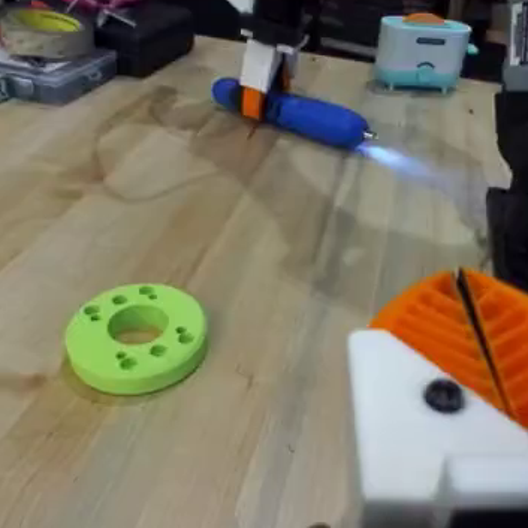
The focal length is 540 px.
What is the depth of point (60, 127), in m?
0.611
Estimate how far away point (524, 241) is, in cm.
47.4
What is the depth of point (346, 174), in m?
0.595
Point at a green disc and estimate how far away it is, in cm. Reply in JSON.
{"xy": [136, 328], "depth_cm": 37.5}
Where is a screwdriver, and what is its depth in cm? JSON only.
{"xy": [319, 118], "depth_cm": 63.4}
